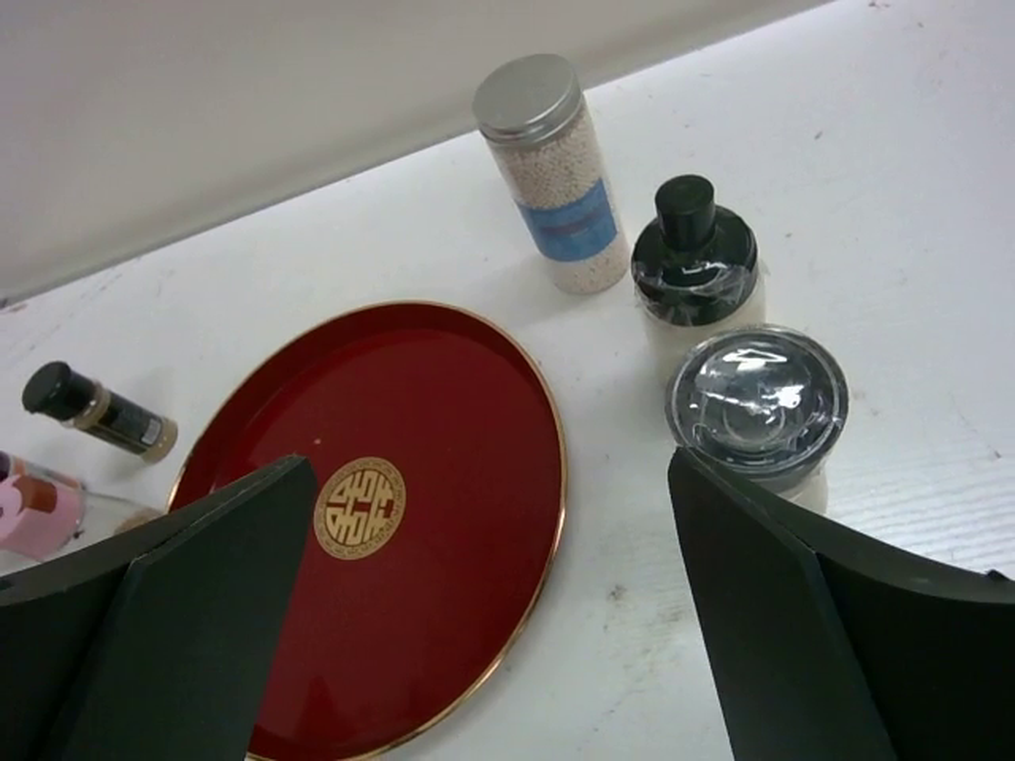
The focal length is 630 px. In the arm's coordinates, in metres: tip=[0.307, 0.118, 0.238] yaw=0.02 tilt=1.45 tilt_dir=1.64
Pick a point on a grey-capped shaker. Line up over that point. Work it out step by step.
Grey-capped shaker: pixel (757, 405)
Going straight down, the gripper lands at: (659, 634)
Gap right in the image ≈ 0.066 m
Gap up in the image ≈ 0.050 m
Image right, in the arm's axes = (cos(yaw), sin(yaw)) = (cos(0.02), sin(0.02)) = (1.000, 0.020)
Image up, in the arm's axes = (-sin(yaw), cos(yaw)) = (-0.020, 1.000)
Move = gap right × image right + gap up × image up = 0.066 × (1.000, 0.020) + 0.050 × (-0.020, 1.000) = (0.065, 0.051) m
Goal = tip + move = (0.307, 0.118) + (0.065, 0.051) = (0.372, 0.169) m
Distance to move = √(0.065² + 0.051²) = 0.083 m
Lined up before the move (within 0.02 m)? 0.083 ≥ 0.02, so no
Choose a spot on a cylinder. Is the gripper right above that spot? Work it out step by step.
Cylinder: pixel (555, 175)
Going straight down, the gripper lands at: (659, 634)
Gap right in the image ≈ -0.005 m
Gap up in the image ≈ 0.221 m
Image right, in the arm's axes = (cos(yaw), sin(yaw)) = (cos(0.02), sin(0.02)) = (1.000, 0.020)
Image up, in the arm's axes = (-sin(yaw), cos(yaw)) = (-0.020, 1.000)
Move = gap right × image right + gap up × image up = -0.005 × (1.000, 0.020) + 0.221 × (-0.020, 1.000) = (-0.009, 0.221) m
Goal = tip + move = (0.307, 0.118) + (-0.009, 0.221) = (0.298, 0.339) m
Distance to move = √((-0.009)² + 0.221²) = 0.221 m
Lined up (within 0.02 m)? 0.221 ≥ 0.02, so no
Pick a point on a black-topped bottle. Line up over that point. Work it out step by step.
Black-topped bottle: pixel (693, 262)
Going straight down, the gripper lands at: (659, 634)
Gap right in the image ≈ 0.056 m
Gap up in the image ≈ 0.134 m
Image right, in the arm's axes = (cos(yaw), sin(yaw)) = (cos(0.02), sin(0.02)) = (1.000, 0.020)
Image up, in the arm's axes = (-sin(yaw), cos(yaw)) = (-0.020, 1.000)
Move = gap right × image right + gap up × image up = 0.056 × (1.000, 0.020) + 0.134 × (-0.020, 1.000) = (0.053, 0.135) m
Goal = tip + move = (0.307, 0.118) + (0.053, 0.135) = (0.360, 0.253) m
Distance to move = √(0.053² + 0.135²) = 0.145 m
Lined up before the move (within 0.02 m)? 0.145 ≥ 0.02, so no
